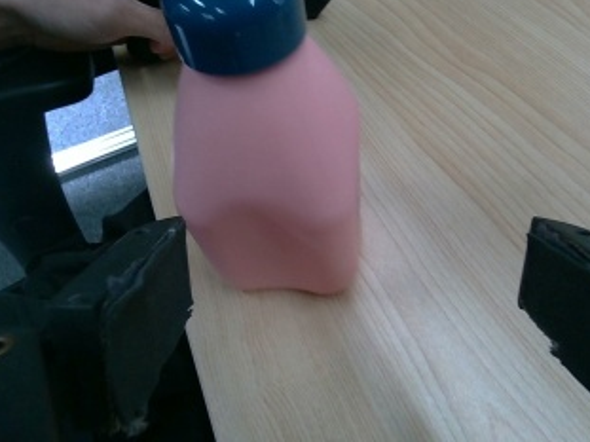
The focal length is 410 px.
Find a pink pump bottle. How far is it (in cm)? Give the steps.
Pixel: (266, 175)
Opposite edges: (175, 145), (357, 133)
Span in pixels = sqrt((357 - 175)^2 + (145 - 133)^2) = 182 px
Real span: about 5.9 cm
Distance = focal length * real span / span in pixels = 410 * 5.9 / 182 = 13.3 cm
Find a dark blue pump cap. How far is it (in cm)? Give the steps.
Pixel: (236, 25)
Opposite edges: (171, 31), (304, 31)
Span in pixels = 304 - 171 = 133 px
Real span: about 3.5 cm
Distance = focal length * real span / span in pixels = 410 * 3.5 / 133 = 10.8 cm
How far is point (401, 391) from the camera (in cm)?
16.4
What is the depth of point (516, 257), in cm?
19.3
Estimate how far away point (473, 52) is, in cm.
28.7
